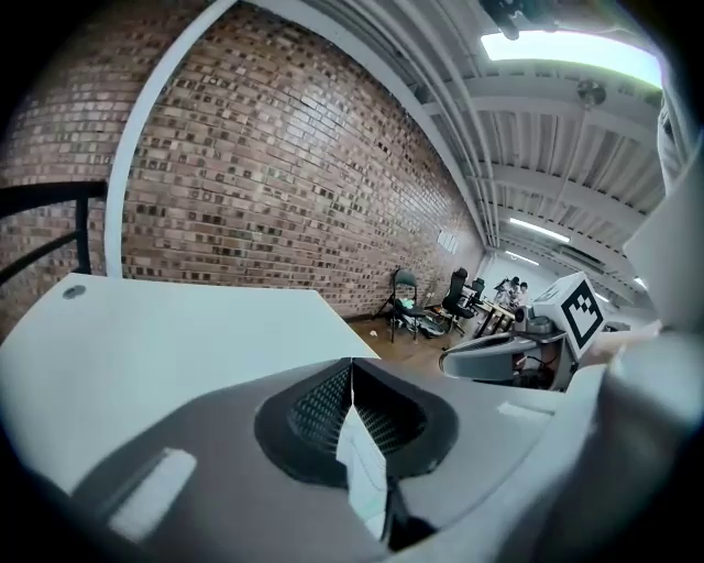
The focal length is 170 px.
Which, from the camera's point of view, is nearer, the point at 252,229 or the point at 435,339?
the point at 252,229

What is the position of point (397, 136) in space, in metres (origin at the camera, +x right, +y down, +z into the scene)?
(0.416, -1.321, 1.269)

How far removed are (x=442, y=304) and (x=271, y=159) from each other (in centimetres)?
333.3

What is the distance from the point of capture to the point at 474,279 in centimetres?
554.8

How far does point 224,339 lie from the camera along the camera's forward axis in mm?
260

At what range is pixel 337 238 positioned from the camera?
136.3cm

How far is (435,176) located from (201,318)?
2.504m

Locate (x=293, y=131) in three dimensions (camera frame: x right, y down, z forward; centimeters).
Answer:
(-37.8, -91.1, 81.0)

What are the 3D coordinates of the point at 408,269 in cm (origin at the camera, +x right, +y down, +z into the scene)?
(78.9, -9.5, 231.1)

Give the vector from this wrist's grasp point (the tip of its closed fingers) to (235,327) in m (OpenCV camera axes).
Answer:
(-0.257, 0.054, 0.192)

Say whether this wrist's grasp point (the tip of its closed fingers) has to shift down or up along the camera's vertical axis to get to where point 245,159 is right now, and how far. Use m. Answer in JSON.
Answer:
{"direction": "up", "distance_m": 0.723}

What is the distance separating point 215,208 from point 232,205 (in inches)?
4.10

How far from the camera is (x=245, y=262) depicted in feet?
3.237

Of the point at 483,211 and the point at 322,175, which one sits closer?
the point at 322,175

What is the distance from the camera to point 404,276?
2076 mm

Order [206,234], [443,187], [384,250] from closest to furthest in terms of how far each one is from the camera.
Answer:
[206,234] → [384,250] → [443,187]

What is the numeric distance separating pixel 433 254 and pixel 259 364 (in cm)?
288.2

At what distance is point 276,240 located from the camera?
106.3 cm

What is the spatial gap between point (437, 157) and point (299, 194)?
1867 millimetres

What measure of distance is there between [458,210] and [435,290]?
67.35 inches

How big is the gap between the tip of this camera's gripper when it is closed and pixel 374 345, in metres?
1.729

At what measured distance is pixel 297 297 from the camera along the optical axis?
523 millimetres

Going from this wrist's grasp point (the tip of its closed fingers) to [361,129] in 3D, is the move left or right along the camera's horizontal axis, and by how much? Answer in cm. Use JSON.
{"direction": "right", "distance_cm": 5.3}

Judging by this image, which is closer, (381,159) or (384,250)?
(381,159)

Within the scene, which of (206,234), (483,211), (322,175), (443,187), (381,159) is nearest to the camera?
(206,234)

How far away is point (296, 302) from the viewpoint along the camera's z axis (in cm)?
49.0

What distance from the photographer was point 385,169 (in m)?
1.360
